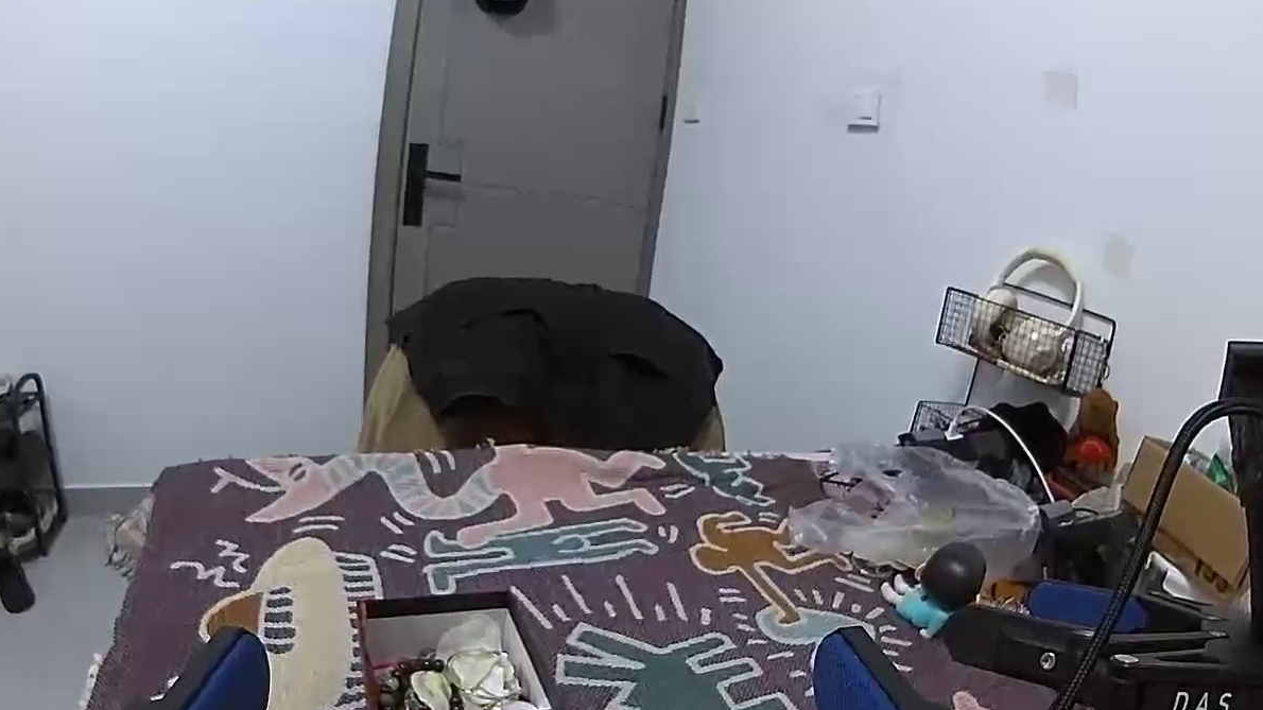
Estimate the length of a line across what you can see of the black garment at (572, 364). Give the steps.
Actual size ≈ 47.8 cm
Edges: (391, 336), (714, 386)
Size in pixels = √((714 − 391)² + (386 − 336)²) = 327 px
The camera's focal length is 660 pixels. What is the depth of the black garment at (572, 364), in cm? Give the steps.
Depth = focal length × actual size ÷ size in pixels = 660 × 47.8 ÷ 327 = 96.5 cm
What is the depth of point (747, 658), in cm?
47.2
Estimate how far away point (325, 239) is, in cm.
169.7
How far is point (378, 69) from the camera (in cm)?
154.5
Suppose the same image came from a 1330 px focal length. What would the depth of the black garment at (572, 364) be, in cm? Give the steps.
Depth = focal length × actual size ÷ size in pixels = 1330 × 47.8 ÷ 327 = 194.4 cm
